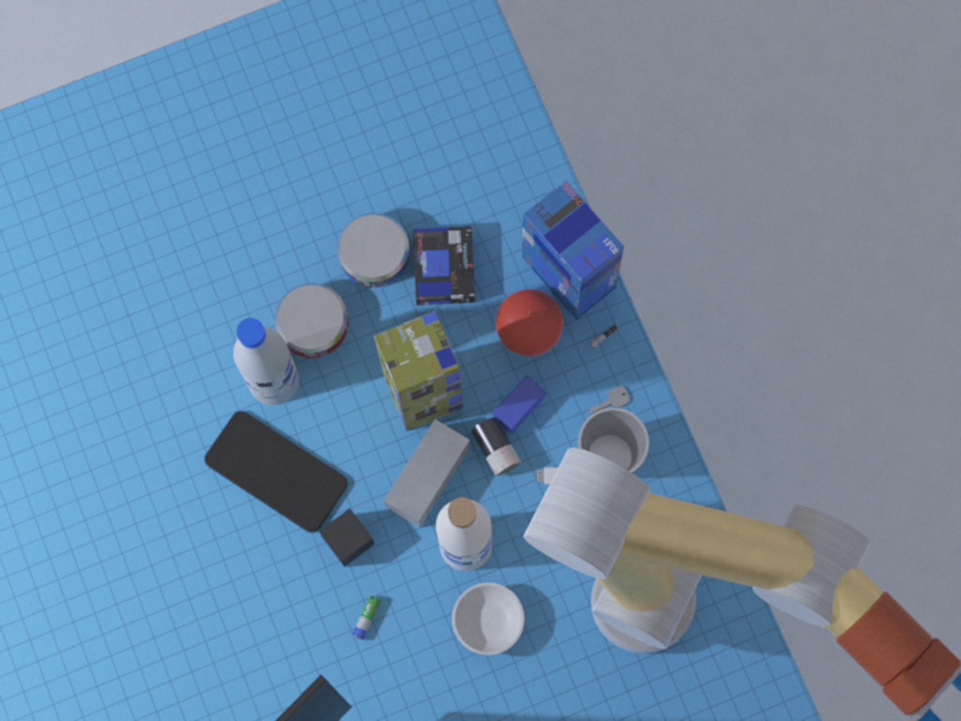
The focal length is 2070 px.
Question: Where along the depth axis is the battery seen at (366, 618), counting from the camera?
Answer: Roughly 7.7 feet.

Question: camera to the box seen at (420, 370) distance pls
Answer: Roughly 7.3 feet.

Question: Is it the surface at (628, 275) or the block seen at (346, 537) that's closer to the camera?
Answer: The block seen at (346, 537).

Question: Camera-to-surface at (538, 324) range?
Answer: Roughly 7.8 feet.

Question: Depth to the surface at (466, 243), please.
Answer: Roughly 8.0 feet.

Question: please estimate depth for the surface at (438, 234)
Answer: Roughly 8.1 feet.

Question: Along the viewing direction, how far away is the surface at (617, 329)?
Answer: Roughly 8.0 feet.

